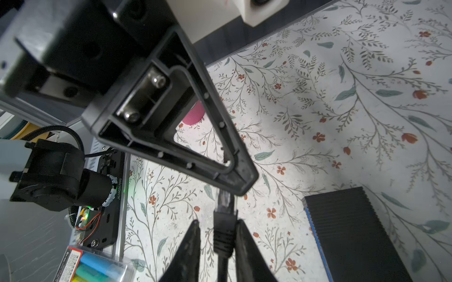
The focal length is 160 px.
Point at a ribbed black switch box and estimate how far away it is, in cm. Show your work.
Location: (358, 253)
Endpoints: (320, 252), (384, 230)
Size in the image = √((384 − 320)² + (252 − 230)²) = 68 px
Real size ≈ 6.9 cm
Distance from the camera = focal length × real size / size in the image = 160 × 6.9 / 68 = 16.2 cm
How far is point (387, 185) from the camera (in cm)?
20.2
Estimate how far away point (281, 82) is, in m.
0.331
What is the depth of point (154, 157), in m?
0.083
